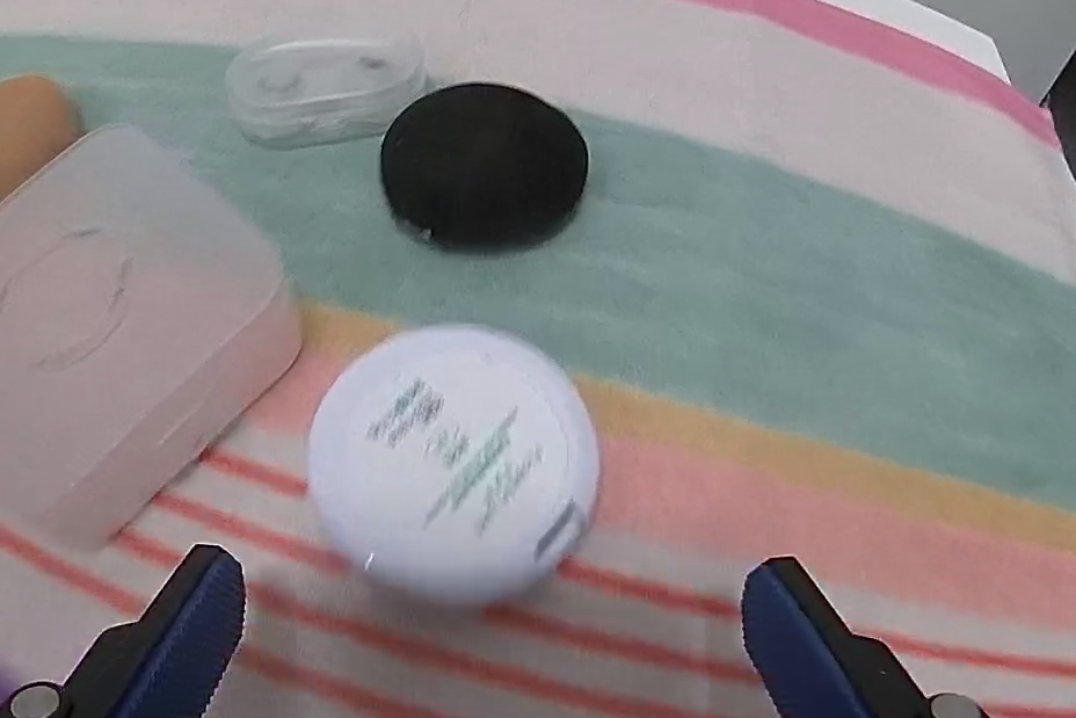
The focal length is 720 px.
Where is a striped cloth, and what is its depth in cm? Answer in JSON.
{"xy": [773, 331], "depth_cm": 16.8}
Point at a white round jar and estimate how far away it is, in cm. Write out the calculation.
Position in the image: (460, 458)
Opposite edges: (307, 465), (600, 465)
Size in the image = 600 - 307 = 293 px
Real size ≈ 5.5 cm
Distance from the camera = focal length · real size / size in the image = 720 · 5.5 / 293 = 13.5 cm
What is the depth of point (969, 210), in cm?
19.4
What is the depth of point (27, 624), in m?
0.126
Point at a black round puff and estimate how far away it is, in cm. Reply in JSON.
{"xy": [482, 167], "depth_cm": 17.6}
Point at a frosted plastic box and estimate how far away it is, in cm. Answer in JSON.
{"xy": [100, 319], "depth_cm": 13.4}
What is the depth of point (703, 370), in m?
0.162
